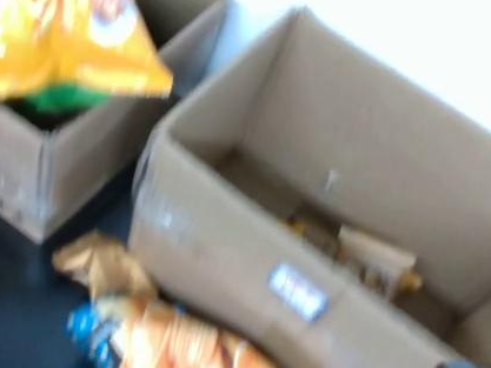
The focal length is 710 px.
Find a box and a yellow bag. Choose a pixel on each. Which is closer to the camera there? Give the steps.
Box: pixel (307, 122), depth ≈ 61.6 cm
Yellow bag: pixel (25, 8), depth ≈ 42.6 cm
Compare the depths: 42.6 < 61.6
Closer to the camera: yellow bag
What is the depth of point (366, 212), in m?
0.65
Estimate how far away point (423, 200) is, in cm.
60.0
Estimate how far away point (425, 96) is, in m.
0.53
